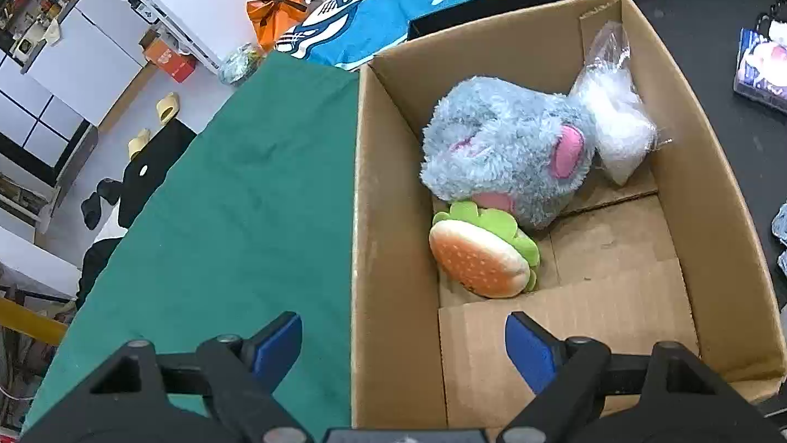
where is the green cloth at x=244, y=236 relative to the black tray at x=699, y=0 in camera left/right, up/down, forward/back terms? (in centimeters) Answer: left 41.6 cm; down 21.0 cm; forward 12.0 cm
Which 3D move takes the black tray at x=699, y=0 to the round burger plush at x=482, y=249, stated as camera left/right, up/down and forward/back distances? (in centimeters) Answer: left 22.3 cm; down 20.9 cm; back 5.0 cm
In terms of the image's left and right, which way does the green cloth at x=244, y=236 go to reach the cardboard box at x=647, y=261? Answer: right
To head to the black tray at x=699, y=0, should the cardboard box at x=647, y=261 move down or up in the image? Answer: up
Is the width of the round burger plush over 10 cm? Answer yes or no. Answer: no
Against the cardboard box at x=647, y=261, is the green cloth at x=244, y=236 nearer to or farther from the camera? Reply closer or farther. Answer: farther
